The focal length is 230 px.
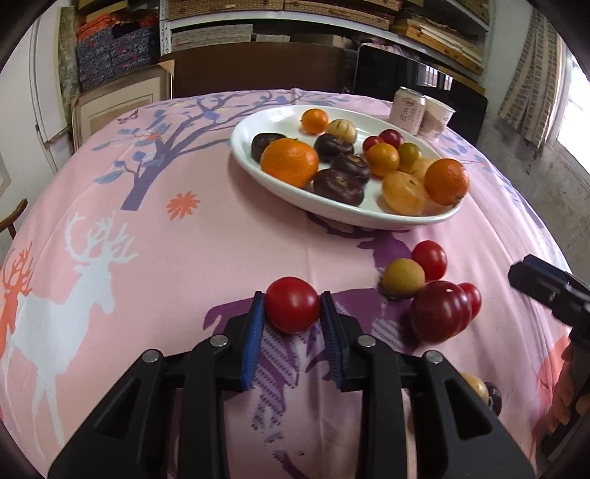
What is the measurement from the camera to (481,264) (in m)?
0.166

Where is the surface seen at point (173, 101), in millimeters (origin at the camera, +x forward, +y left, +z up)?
(387, 265, 317)

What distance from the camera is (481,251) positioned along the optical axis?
0.583 feet

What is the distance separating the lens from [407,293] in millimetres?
126

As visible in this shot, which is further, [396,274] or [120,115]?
[120,115]

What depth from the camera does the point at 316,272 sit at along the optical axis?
0.491ft

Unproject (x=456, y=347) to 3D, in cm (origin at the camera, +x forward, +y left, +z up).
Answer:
(11.6, -11.7, -7.4)

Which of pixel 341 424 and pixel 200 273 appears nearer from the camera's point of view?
pixel 341 424

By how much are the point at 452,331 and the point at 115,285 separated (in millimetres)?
220

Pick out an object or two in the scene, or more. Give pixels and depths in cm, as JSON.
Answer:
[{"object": "tan round fruit", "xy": [403, 277], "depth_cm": 12.7}, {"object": "small red tomato", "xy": [430, 259], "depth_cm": 13.8}, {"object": "pink-clothed counter", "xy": [184, 258], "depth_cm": 14.8}, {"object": "dark red plum", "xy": [437, 310], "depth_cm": 10.2}]

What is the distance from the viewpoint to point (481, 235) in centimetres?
19.3

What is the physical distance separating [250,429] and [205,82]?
1.164 metres

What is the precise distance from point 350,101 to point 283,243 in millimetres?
464

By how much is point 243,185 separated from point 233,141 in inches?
1.67

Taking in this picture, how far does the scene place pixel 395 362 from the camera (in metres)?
0.064

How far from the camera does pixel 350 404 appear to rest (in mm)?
97

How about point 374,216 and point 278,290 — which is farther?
point 374,216

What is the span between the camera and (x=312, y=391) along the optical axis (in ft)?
0.332
